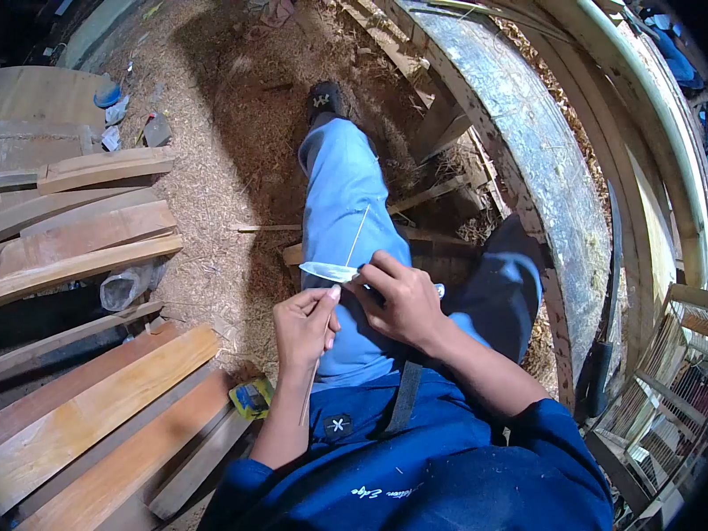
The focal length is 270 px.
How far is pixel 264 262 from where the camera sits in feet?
2.70

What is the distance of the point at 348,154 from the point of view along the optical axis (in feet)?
1.21

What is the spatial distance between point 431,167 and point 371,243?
44.2cm

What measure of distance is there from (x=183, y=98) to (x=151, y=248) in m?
0.69

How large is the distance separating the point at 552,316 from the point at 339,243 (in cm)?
33.6

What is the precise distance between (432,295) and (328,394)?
202 mm

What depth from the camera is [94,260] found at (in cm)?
50.0

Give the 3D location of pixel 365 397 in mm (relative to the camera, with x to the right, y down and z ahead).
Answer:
(17, 182, 346)

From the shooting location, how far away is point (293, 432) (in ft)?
1.06

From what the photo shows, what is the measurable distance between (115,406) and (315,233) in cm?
67.5

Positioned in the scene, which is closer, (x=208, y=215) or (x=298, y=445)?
(x=298, y=445)

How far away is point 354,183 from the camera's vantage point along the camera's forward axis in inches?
14.56

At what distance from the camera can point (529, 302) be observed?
441mm

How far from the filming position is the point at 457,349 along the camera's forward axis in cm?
31.4

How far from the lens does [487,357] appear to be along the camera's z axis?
0.31 metres

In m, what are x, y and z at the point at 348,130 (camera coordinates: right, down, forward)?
(-0.006, -0.206, 0.379)

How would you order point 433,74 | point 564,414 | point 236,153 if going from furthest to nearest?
point 236,153 > point 433,74 > point 564,414

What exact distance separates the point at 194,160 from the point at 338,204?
0.78m

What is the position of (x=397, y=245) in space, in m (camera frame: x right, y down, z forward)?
(0.065, -0.030, 0.406)

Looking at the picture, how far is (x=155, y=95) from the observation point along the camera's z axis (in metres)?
0.84

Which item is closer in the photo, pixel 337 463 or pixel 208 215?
pixel 337 463

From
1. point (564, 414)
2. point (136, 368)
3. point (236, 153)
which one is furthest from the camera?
point (236, 153)
